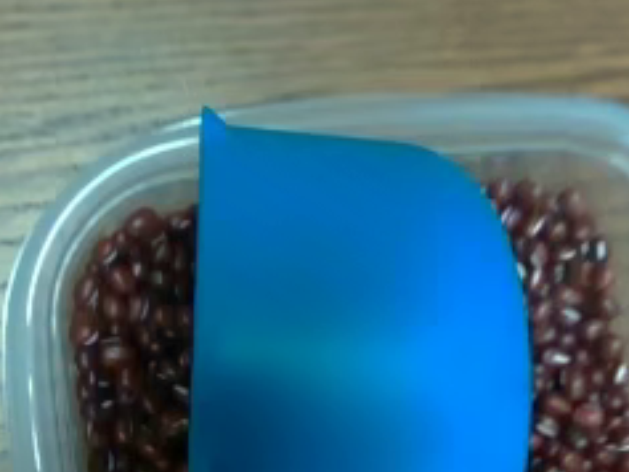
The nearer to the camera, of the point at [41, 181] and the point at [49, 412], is the point at [49, 412].
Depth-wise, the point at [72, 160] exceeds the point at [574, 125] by 5 cm.
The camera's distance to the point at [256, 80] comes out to 25 cm.
